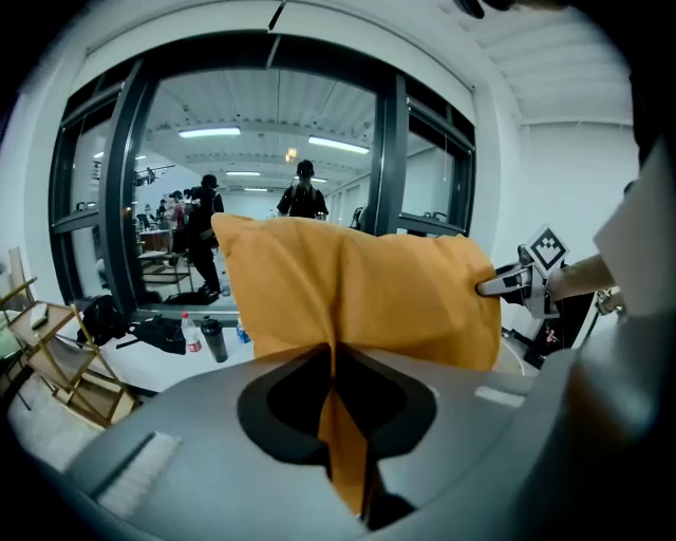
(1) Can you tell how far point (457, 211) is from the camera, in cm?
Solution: Looks like 123.6 centimetres.
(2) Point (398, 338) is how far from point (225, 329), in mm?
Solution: About 995 millimetres.
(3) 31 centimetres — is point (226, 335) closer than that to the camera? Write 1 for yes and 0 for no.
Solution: 0
